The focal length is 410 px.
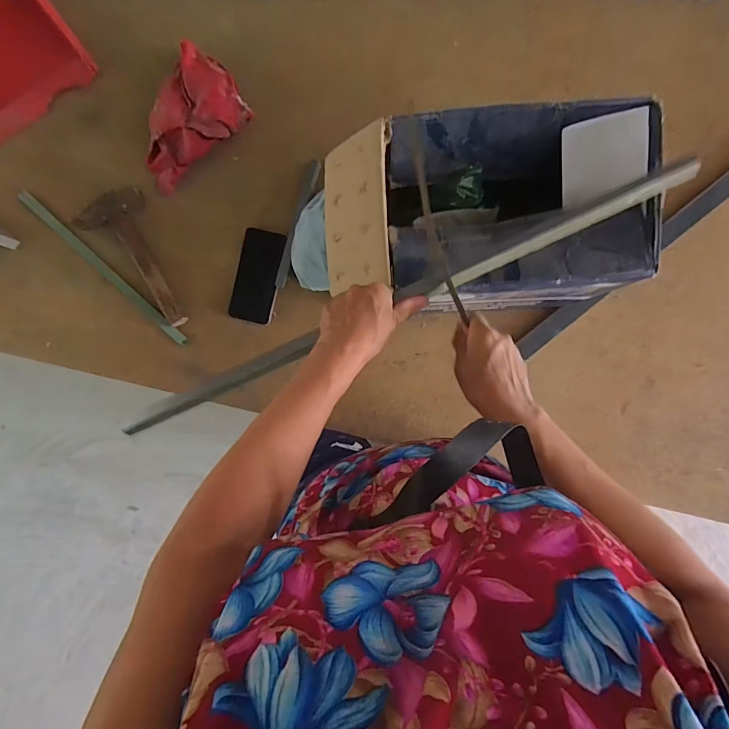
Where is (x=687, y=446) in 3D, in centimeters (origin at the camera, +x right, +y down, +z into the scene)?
(55.3, 14.2, 69.8)

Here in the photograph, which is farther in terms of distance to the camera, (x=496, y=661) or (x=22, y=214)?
(x=22, y=214)

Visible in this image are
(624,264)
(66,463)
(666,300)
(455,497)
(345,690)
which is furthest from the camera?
(66,463)

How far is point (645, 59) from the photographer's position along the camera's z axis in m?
0.70

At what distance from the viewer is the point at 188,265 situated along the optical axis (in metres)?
0.71

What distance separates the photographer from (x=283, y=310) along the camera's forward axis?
70.8 cm

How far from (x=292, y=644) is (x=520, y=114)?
554 millimetres

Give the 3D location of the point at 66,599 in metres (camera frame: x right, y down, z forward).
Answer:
(-0.989, 0.781, 1.312)

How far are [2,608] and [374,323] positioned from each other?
5.444 ft

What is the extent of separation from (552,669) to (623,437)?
64.1cm

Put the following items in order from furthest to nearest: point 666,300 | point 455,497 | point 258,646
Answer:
point 666,300 > point 455,497 > point 258,646

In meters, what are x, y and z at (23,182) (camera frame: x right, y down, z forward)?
(-0.558, -0.297, 0.679)

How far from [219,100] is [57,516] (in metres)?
1.31

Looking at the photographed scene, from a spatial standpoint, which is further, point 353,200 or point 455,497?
point 353,200

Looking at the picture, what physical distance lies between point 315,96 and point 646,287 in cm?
63.1

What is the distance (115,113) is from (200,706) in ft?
2.87

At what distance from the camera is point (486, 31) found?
0.69 m

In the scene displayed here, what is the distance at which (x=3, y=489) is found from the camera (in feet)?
4.19

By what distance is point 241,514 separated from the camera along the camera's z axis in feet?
1.03

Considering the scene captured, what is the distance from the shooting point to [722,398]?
692 mm

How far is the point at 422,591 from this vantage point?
0.22 meters

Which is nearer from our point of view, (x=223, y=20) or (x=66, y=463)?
(x=223, y=20)

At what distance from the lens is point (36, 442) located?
1258 mm
